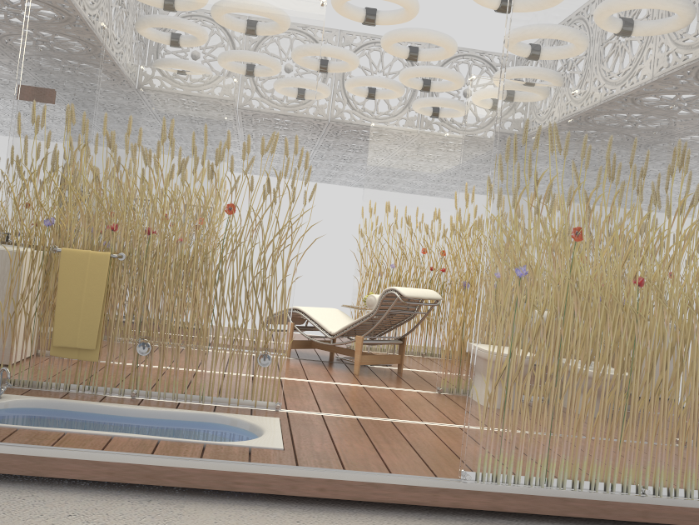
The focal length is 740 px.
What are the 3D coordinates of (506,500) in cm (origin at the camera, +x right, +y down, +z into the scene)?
(73, 111, 349)

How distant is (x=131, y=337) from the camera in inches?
170

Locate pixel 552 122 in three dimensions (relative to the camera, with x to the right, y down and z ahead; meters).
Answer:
(0.96, -0.66, 3.49)

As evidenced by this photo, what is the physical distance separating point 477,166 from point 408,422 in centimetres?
232

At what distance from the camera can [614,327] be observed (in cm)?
353

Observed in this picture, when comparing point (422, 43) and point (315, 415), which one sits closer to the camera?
point (315, 415)

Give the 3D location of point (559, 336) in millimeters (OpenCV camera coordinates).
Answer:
(988, 346, 3497)

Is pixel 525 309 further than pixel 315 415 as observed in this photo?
No

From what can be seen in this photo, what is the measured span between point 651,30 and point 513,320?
61.1 inches

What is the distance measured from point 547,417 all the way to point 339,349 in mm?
3749

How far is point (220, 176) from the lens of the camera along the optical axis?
14.9ft

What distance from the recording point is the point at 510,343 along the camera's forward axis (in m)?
3.47

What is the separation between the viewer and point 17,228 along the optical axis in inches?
172

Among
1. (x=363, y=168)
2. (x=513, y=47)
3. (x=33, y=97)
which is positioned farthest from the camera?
(x=363, y=168)

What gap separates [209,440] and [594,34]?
110 inches

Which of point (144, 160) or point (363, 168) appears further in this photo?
point (363, 168)

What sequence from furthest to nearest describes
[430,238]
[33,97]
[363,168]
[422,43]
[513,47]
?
[363,168] > [422,43] > [430,238] > [33,97] > [513,47]

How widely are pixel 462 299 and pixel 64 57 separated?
344 cm

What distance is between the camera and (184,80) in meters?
4.49

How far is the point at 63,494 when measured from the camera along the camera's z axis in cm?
318

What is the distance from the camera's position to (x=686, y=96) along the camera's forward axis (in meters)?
3.57

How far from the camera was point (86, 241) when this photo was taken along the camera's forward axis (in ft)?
14.5

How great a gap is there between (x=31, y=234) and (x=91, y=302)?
1.80 feet
